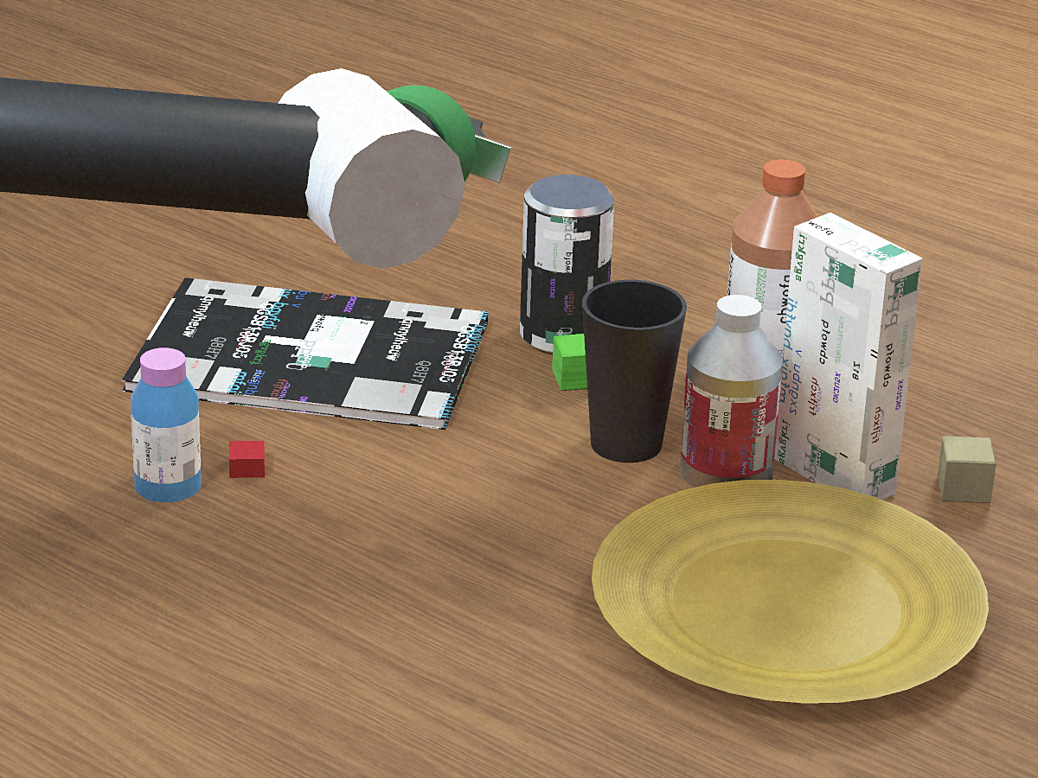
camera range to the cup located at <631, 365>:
1.89 m
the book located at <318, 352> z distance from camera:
2.04 m
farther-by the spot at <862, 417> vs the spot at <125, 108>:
0.39 m
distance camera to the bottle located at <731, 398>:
1.87 m
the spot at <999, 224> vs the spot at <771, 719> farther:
the spot at <999, 224>
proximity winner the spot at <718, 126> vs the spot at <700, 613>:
the spot at <700, 613>
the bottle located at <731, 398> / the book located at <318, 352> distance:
0.34 m
